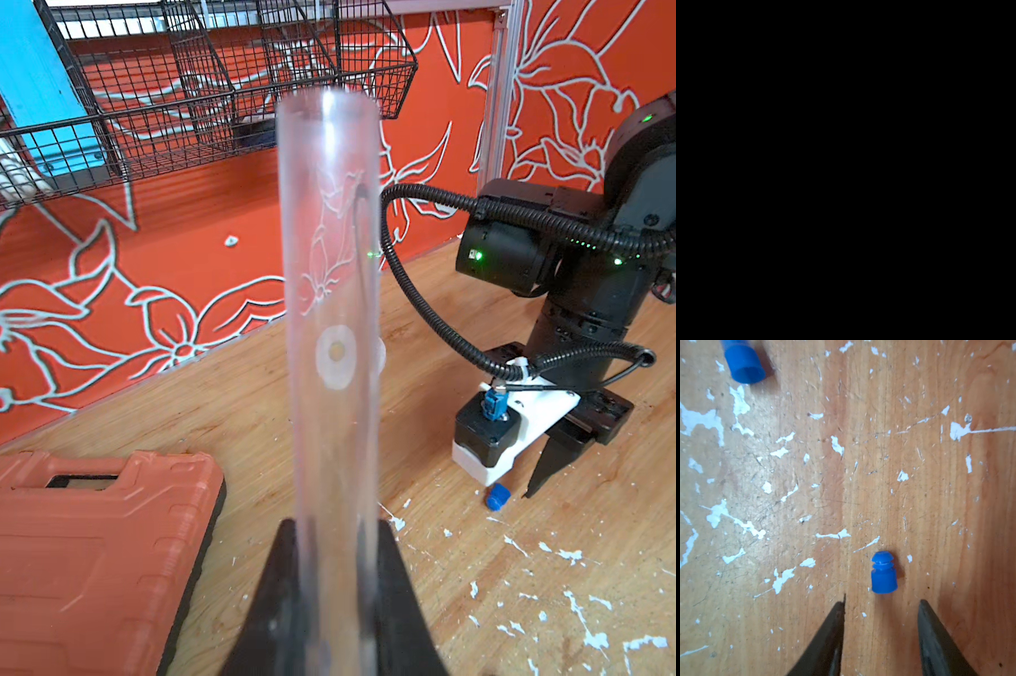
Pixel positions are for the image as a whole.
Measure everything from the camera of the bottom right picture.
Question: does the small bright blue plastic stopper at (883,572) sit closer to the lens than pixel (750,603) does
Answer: Yes

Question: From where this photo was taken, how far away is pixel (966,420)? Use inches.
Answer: 4.2 in, roughly.

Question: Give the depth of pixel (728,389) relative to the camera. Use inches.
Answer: Estimated at 5.0 in.

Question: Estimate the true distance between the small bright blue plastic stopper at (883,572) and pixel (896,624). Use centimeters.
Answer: Roughly 4.3 cm in a straight line.

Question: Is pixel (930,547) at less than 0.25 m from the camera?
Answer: Yes

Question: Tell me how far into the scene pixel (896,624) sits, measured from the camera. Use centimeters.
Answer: 12.8 cm from the camera.

